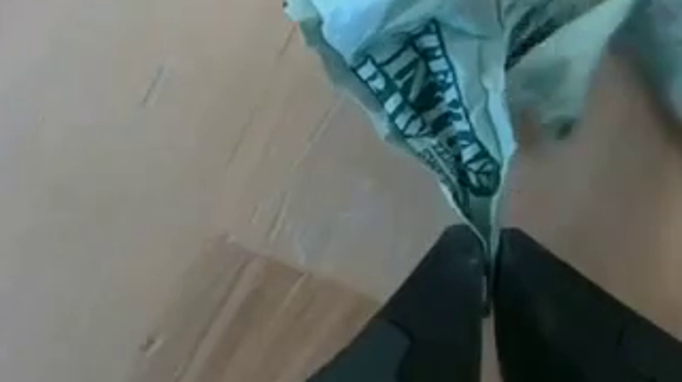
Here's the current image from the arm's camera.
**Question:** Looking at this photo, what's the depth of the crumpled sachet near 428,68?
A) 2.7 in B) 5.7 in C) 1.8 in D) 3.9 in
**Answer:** D

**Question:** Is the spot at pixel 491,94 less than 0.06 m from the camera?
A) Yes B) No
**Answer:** B

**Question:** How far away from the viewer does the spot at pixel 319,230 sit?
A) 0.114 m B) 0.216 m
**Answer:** A

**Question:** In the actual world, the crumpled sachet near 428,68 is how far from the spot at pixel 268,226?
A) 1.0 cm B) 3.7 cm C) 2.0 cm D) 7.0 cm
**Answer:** B

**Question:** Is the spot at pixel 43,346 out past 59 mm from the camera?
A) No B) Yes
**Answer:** B

